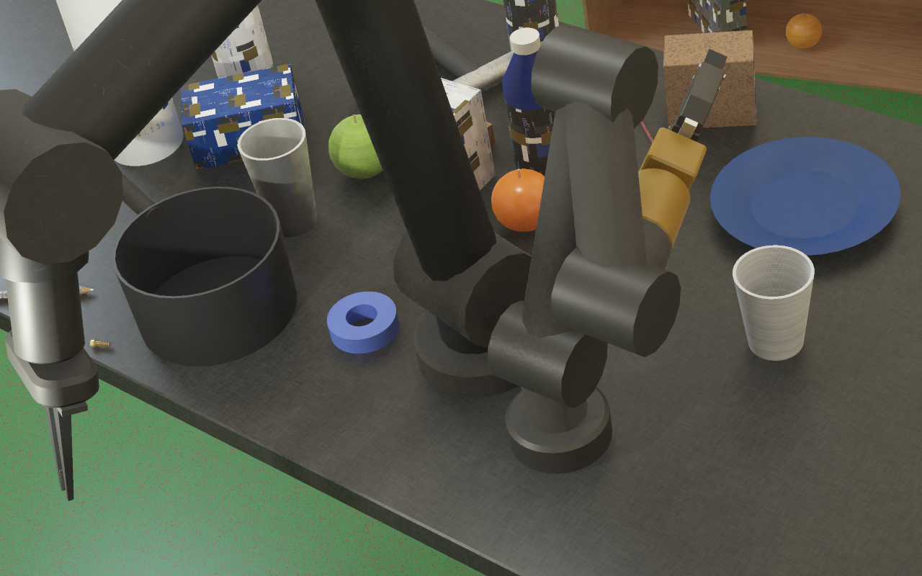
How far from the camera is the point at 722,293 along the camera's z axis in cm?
170.4

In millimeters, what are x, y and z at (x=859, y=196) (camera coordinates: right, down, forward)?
(406, -94, 1774)

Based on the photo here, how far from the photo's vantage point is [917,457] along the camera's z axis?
151.3cm

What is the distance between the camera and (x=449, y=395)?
1654 mm

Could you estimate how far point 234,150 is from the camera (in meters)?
1.974

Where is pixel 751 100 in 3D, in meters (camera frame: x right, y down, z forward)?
(0.312, -0.202, 1.871)

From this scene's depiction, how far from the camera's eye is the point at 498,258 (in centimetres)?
156.4

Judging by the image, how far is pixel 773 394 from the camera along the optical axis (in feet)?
5.229

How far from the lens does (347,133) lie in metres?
1.885

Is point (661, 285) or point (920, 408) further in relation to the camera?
point (920, 408)

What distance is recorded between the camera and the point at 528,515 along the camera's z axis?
1.529 meters

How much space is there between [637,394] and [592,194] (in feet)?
0.940

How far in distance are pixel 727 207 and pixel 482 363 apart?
0.331m

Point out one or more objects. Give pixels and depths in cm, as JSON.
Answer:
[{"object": "box", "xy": [235, 111], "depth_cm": 194.5}]

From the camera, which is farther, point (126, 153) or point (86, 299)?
point (126, 153)

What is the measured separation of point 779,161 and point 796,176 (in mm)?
26

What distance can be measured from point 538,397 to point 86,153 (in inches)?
18.81

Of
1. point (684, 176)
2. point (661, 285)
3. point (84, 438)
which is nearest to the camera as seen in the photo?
point (661, 285)
